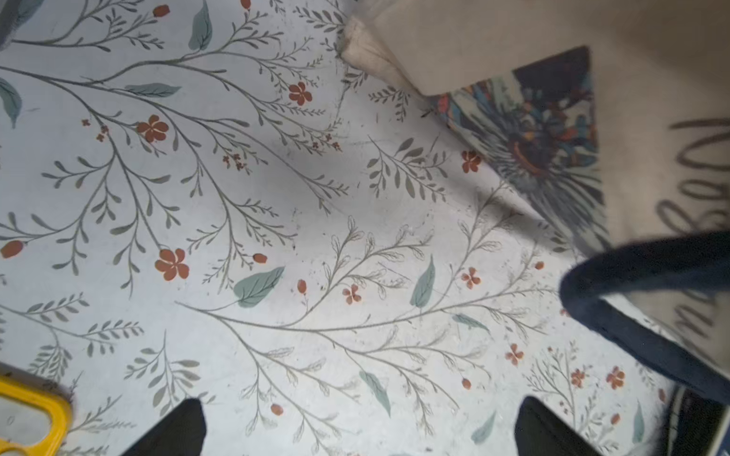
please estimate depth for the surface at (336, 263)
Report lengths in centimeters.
~21.2 cm
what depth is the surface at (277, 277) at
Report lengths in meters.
~0.203 m
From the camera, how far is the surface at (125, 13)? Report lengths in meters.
~0.191 m
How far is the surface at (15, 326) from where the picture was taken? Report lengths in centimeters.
~17.0 cm
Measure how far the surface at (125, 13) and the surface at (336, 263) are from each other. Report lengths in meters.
~0.193 m
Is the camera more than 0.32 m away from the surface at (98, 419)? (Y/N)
N
